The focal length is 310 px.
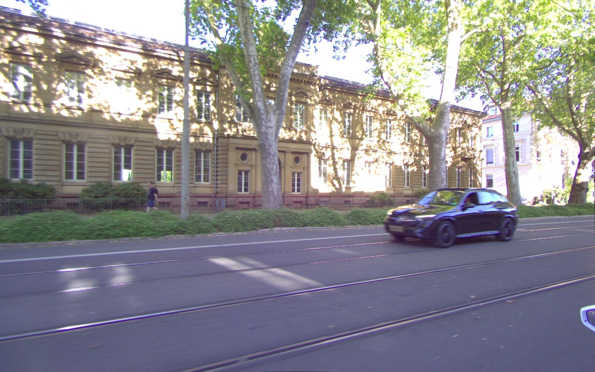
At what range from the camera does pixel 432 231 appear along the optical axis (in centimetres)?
904

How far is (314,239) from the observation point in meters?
8.64

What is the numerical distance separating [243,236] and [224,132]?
14.4 metres

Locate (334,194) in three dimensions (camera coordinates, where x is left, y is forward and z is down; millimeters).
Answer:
(-3053, 26831, 564)

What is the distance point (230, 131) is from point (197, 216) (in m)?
11.9

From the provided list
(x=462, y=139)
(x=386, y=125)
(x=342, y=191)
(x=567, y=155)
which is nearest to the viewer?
(x=342, y=191)

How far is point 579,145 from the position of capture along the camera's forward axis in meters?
25.8

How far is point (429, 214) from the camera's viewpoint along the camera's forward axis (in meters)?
8.85

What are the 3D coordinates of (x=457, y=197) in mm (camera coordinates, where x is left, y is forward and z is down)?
(-5513, 10672, 297)

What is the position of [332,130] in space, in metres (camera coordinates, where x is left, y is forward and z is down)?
(-2.92, 26.95, -4.86)

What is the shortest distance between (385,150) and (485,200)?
2046 centimetres

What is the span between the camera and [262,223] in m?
11.6

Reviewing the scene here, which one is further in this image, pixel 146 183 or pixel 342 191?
pixel 342 191

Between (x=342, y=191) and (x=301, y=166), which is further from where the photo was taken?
(x=342, y=191)

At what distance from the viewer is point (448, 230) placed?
8.53 m

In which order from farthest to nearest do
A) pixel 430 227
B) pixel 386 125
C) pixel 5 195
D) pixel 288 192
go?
pixel 386 125
pixel 288 192
pixel 5 195
pixel 430 227

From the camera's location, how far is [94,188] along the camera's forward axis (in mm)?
16855

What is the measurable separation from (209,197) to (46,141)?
9.80 metres

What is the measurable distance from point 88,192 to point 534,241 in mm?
19410

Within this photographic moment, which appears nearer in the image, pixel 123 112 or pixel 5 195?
pixel 5 195

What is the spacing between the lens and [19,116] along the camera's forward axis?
17.2m

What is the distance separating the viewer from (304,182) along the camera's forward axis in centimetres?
2489

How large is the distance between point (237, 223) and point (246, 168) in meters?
12.2
